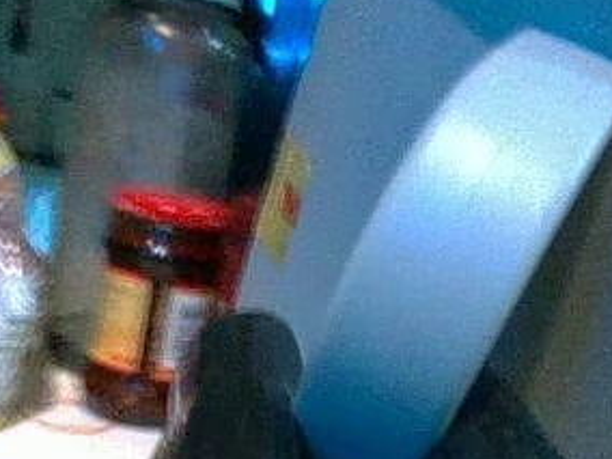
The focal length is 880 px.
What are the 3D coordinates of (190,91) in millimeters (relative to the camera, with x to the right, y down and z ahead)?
(-60, -70, 449)

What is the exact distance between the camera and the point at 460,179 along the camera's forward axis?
7.6 centimetres

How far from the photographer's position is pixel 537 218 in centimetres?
7.5

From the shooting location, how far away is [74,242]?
1.451ft

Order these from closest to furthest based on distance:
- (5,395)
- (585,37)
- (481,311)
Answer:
(481,311) < (585,37) < (5,395)

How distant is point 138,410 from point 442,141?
0.342 metres

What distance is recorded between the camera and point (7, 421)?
0.368 metres

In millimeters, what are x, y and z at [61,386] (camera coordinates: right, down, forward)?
(-123, 79, 426)

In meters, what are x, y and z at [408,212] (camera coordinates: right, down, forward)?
(0.009, -0.001, 0.075)

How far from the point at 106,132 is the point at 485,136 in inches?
15.44

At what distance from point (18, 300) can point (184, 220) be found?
8.3cm

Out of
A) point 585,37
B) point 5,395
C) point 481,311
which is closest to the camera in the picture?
point 481,311

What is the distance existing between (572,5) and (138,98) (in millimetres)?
371

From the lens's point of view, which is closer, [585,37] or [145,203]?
[585,37]

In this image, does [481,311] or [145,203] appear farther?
[145,203]

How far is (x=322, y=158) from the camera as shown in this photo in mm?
140

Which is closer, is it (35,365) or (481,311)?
(481,311)

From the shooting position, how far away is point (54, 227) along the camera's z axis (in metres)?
0.443

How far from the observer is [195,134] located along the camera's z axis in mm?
453

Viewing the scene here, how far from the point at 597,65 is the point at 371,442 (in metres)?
0.047

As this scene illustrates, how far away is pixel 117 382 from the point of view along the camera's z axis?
15.62 inches

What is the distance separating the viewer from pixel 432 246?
73 millimetres

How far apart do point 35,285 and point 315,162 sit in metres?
0.253
